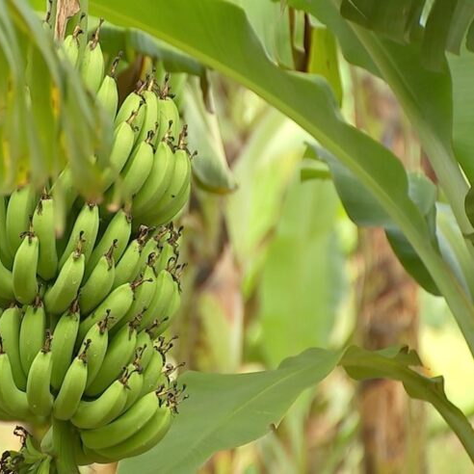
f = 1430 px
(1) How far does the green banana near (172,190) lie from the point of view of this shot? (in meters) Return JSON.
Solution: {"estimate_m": 2.44}
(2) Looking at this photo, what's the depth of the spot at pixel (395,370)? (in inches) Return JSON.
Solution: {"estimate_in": 118}
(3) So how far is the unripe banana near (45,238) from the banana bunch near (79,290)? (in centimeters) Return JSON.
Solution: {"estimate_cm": 11}
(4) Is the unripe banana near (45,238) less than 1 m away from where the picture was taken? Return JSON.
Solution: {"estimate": false}
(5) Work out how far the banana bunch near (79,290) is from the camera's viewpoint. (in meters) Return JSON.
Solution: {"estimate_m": 2.35}
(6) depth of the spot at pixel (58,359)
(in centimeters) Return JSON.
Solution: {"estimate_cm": 232}
